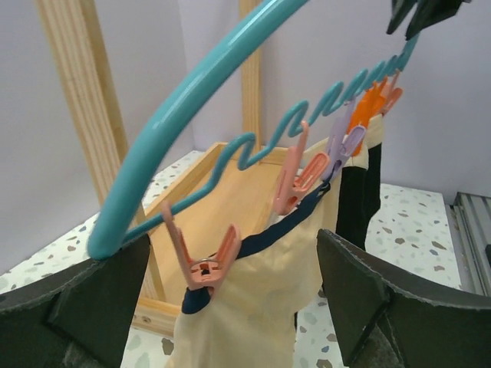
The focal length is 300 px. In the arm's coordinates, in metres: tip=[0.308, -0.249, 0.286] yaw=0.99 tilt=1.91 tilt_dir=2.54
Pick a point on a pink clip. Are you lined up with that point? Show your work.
Pink clip: at (207, 272)
Going straight down, the gripper lands at: (234, 248)
Gap right in the picture: about -0.016 m
Gap up in the picture: about -0.003 m
Picture right, in the arm's axes = (cos(yaw), sin(yaw)) = (cos(0.99), sin(0.99)) = (0.549, 0.836)
Picture up, in the arm's axes = (-sin(yaw), cos(yaw)) = (-0.836, 0.549)
Move = gap right * picture right + gap up * picture up = -0.016 * (0.549, 0.836) + (-0.003) * (-0.836, 0.549) = (-0.006, -0.015) m
New position = tip + move = (0.308, -0.249) + (-0.006, -0.015) = (0.302, -0.264) m
Length of the move = sqrt((-0.006)^2 + (-0.015)^2) = 0.016 m
Lined up (within 0.02 m)? 0.016 < 0.02, so yes
